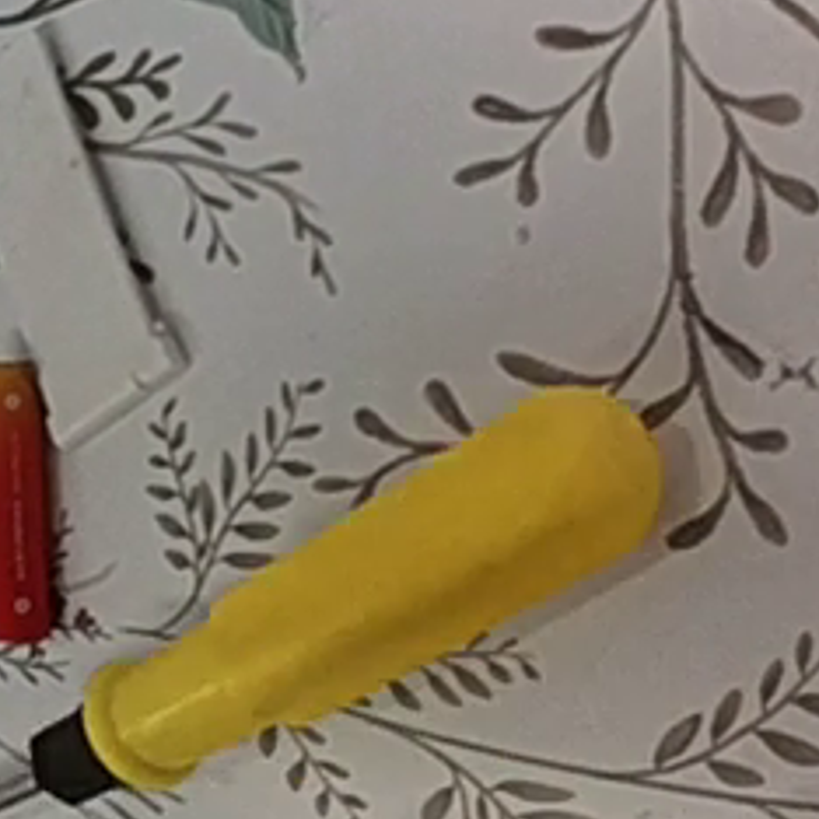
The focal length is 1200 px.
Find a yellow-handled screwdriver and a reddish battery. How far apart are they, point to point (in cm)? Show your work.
Yellow-handled screwdriver: pixel (544, 495), depth ≈ 11.4 cm
Reddish battery: pixel (8, 404), depth ≈ 17.5 cm
Offset across the image ≈ 6.4 cm
Depth offset = 17.5 - 11.4 = 6.1 cm
Distance = √(offset across the image² + depth offset²) = √(6.4² + 6.1²) = 8.8 cm
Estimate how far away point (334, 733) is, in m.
0.146
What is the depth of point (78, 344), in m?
0.172
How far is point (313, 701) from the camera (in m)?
0.132
